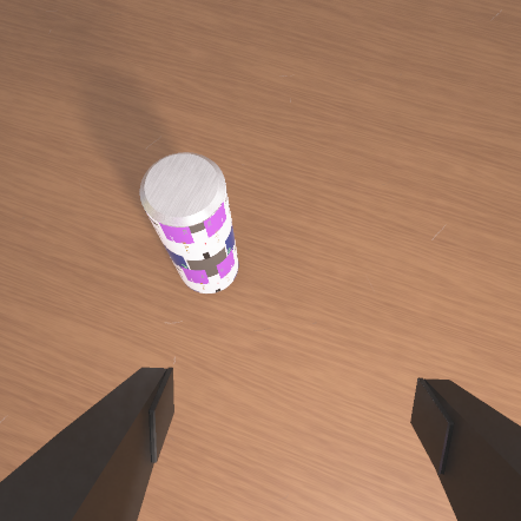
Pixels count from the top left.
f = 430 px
**Ignoring left-right and up-down, how far ahead of the fingers along the approach axis is the can?**
153 mm.

**Ignoring left-right and up-down, how far ahead of the fingers along the approach axis is the spot at (353, 209)?**
307 mm.

**Ignoring left-right and up-down, how far ahead of the fingers along the approach axis is the spot at (167, 469)?**
172 mm.

**Tell me the up/down offset of the can relative to the end effector's line of sight in the wrist image.**
23 mm up.

**Give the lateral move that would center the gripper on the can.**
50 mm left.

**In the gripper's own frame, what is the left/right and up/down move toward the spot at (353, 209)?**
75 mm right, then 10 mm up.

**Operator check: the spot at (167, 469) left or right of TCP?**
Left.

